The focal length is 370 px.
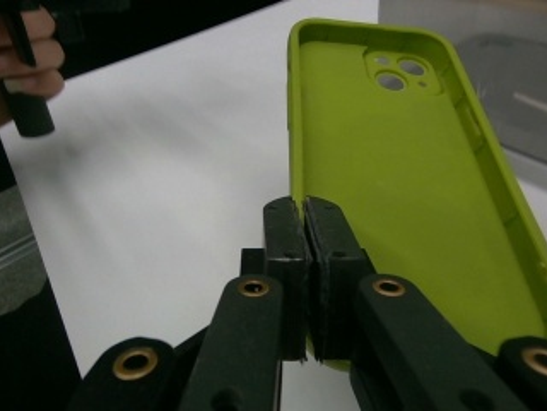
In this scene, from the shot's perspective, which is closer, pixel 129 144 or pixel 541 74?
pixel 541 74

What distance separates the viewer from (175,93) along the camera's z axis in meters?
0.384

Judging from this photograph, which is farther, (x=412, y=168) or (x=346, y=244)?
(x=412, y=168)

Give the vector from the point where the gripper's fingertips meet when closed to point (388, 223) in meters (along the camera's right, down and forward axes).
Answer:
(0.036, 0.000, 0.026)

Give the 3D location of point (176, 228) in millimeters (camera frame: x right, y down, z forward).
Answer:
(-61, 15, 233)

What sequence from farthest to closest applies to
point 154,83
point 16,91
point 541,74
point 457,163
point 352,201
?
point 154,83, point 16,91, point 541,74, point 457,163, point 352,201

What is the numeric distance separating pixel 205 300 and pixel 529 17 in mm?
217

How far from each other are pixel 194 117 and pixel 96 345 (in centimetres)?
22.0

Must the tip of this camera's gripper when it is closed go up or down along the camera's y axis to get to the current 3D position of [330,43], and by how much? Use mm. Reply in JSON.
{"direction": "up", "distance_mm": 102}

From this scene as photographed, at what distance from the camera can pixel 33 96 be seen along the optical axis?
0.259 metres

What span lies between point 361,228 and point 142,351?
0.314 feet

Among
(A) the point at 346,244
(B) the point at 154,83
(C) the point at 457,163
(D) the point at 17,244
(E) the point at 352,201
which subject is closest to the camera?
(A) the point at 346,244

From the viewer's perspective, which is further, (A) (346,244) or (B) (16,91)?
(B) (16,91)

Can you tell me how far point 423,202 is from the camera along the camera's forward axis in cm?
14.9

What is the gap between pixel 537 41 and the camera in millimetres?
190

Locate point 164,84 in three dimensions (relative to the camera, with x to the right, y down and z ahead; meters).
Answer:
(-0.119, -0.132, 0.405)

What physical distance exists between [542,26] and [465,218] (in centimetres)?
11.9

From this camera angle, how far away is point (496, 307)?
0.111 meters

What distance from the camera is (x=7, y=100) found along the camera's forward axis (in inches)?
10.09

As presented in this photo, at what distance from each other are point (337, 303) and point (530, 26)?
7.79 inches

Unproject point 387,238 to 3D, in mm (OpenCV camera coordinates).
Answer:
(40, 12, 131)

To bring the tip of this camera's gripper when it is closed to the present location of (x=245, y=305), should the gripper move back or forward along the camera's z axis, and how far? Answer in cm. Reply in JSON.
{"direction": "back", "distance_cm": 4.8}

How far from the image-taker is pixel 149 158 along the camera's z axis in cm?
29.8

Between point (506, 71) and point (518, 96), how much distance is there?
16mm

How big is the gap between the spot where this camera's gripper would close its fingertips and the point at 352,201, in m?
0.044

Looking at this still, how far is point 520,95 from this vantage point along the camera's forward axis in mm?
212

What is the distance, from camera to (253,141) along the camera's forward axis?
0.968 ft
